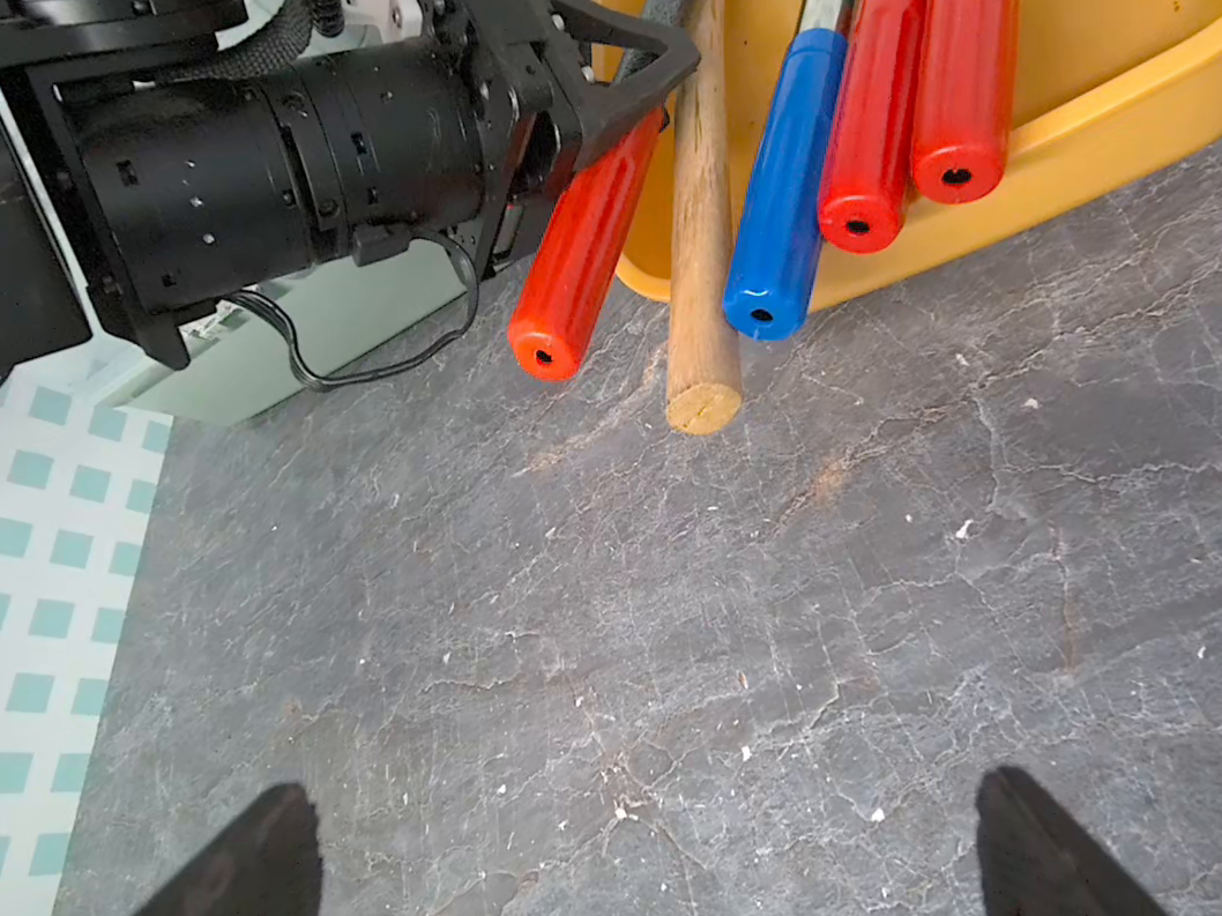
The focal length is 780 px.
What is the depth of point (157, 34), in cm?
18.4
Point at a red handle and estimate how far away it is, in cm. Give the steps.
Location: (568, 278)
Opposite edges: (534, 375), (615, 146)
Size in pixels = √((615 - 534)² + (375 - 146)²) = 243 px
True size ≈ 7.8 cm
Depth = focal length · true size / size in pixels = 780 · 7.8 / 243 = 25.0 cm
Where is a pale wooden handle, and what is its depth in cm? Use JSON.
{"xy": [699, 351], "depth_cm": 23.7}
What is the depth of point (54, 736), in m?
0.695
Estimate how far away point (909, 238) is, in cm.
27.0
